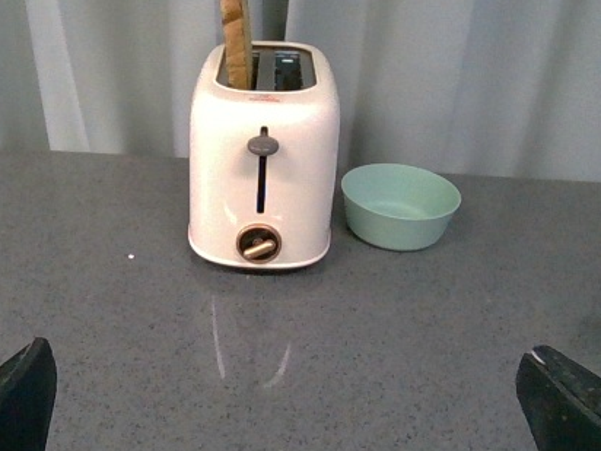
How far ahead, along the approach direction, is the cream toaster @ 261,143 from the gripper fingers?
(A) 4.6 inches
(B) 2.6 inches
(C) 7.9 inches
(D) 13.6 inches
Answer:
D
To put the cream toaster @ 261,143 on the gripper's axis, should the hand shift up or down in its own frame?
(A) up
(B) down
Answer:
B
